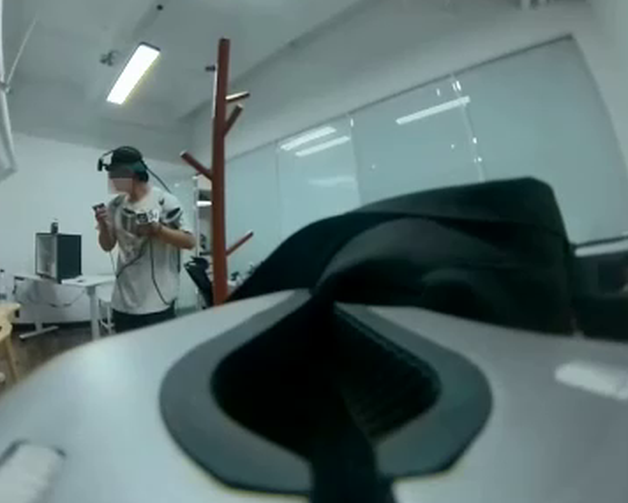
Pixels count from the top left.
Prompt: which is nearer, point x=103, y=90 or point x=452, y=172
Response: point x=452, y=172

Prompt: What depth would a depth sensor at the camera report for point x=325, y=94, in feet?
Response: about 9.0 feet

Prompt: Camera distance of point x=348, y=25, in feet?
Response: about 7.9 feet

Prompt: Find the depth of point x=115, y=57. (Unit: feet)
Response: about 6.3 feet

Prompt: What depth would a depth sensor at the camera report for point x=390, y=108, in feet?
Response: about 7.7 feet

